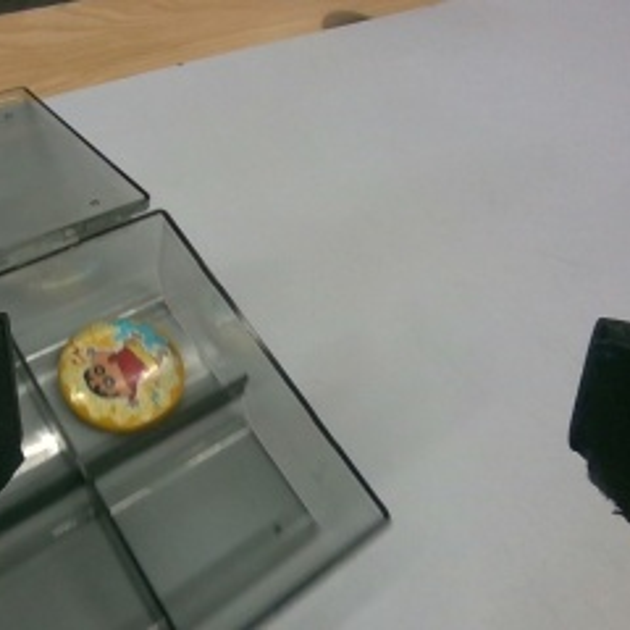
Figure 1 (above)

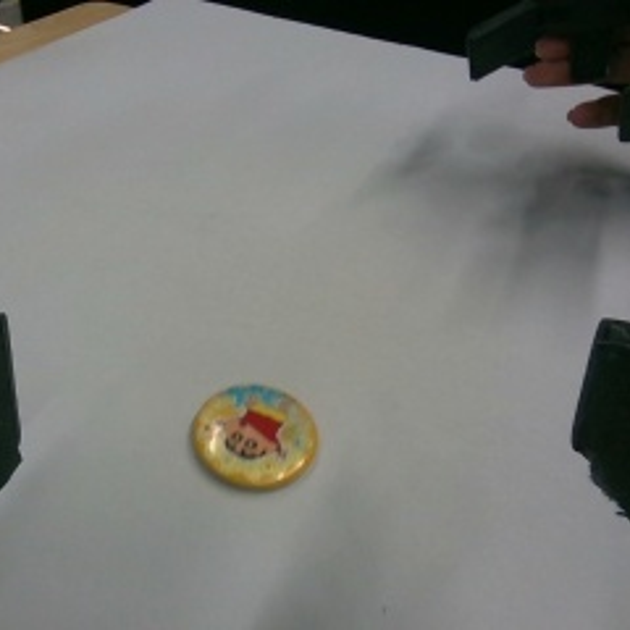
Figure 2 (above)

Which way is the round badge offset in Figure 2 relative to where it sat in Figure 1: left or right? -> right
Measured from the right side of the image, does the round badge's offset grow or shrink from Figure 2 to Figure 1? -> grow
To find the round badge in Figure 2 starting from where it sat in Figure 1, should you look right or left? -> right
